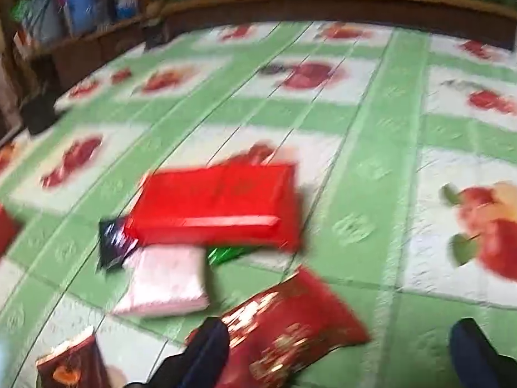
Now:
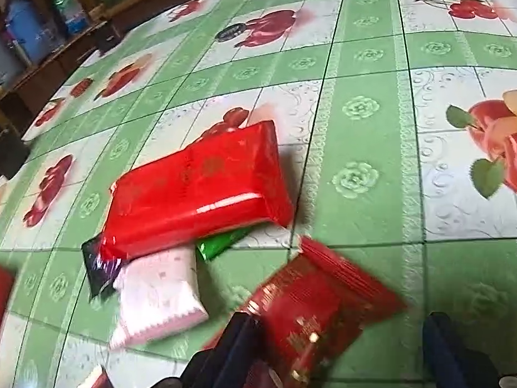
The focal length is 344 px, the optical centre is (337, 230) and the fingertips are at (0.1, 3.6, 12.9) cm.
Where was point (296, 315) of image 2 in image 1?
[282, 324]
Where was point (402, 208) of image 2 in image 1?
[386, 259]
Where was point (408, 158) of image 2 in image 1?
[400, 221]
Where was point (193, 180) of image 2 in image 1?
[219, 195]
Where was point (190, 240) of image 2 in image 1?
[205, 243]
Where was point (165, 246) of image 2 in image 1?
[181, 242]
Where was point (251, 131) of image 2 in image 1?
[277, 169]
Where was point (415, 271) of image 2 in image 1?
[384, 312]
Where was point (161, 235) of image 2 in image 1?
[180, 232]
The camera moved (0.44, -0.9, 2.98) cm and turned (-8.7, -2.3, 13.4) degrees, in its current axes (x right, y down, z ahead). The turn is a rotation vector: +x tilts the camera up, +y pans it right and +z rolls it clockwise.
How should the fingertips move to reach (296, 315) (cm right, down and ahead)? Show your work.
In image 1: (282, 324)
Lens distortion: small
Corrected for the turn = (282, 324) rotated by (8.7, 2.3, -13.4) degrees = (314, 278)
Disparity in y = 278 − 315 = -37 px
Pixels from centre = 278 − 230 = 48 px
Depth = (focal length × move down − pixels from centre × move ahead) ÷ disparity = (344 × (-0.9) − 48 × 2.98) ÷ (-37) = (-309.6 − 143.04) ÷ (-37) = -452.64 ÷ (-37) = 12.2 cm
Right of the camera = (x − centre x) × depth ÷ focal length = (296 − 337) × 12.2 ÷ 344 = -1.5 cm
Down from the camera = (y − centre y) × depth ÷ focal length = (315 − 230) × 12.2 ÷ 344 = 3.0 cm
From the fingertips = (right, down, depth) − fingertips = (-1.5, 3.0, 12.2) − (0.1, 3.6, 12.9) = (-1.6, -0.6, -0.7) cm
Between the fingers? yes
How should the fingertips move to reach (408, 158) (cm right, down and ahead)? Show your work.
In image 1: (400, 221)
Lens distortion: small
Corrected for the turn = (400, 221) rotated by (8.7, 2.3, -13.4) degrees = (406, 152)
Disparity in y = 152 − 158 = -6 px, too small to triangulate
Depth by eye ≈ 17.3 cm
Right of the camera ≈ 3.7 cm
Down from the camera ≈ -3.7 cm
From the fingertips = (right, down, depth) − fingertips = (3.7, -3.7, 17.3) − (0.1, 3.6, 12.9) = (3.6, -7.3, 4.4) cm
Between the fingers? no
